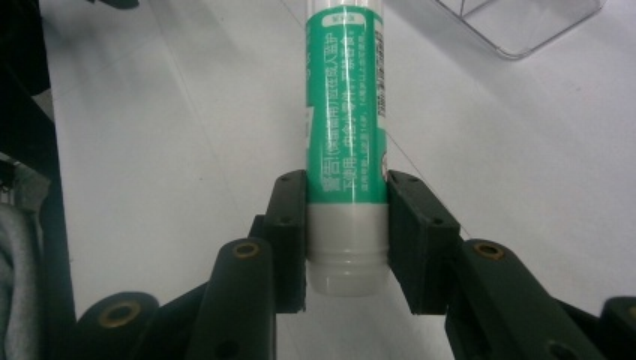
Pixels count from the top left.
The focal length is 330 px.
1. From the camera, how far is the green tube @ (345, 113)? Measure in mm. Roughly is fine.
Approx. 81 mm
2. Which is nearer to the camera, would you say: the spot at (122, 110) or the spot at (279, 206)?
The spot at (279, 206)
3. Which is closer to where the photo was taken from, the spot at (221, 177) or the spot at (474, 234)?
The spot at (474, 234)
